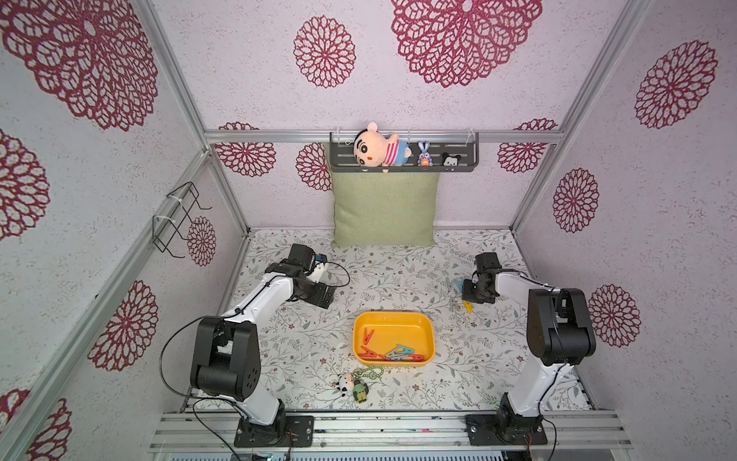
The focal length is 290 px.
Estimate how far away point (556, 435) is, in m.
0.69
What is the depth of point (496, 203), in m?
1.21
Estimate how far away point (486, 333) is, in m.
0.94
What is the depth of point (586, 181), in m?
0.89
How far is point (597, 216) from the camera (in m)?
0.85
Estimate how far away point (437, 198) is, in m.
1.20
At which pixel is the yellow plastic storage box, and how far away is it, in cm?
(415, 330), 93.5 cm
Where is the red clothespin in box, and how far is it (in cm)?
(367, 337), 91.9 cm
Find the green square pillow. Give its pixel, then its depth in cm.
(370, 209), 103.4 cm
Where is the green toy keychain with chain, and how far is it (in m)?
(361, 388), 0.812 m
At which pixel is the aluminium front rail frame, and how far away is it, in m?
(574, 431), 0.773 m
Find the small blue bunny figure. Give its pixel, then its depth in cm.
(425, 160), 91.5 cm
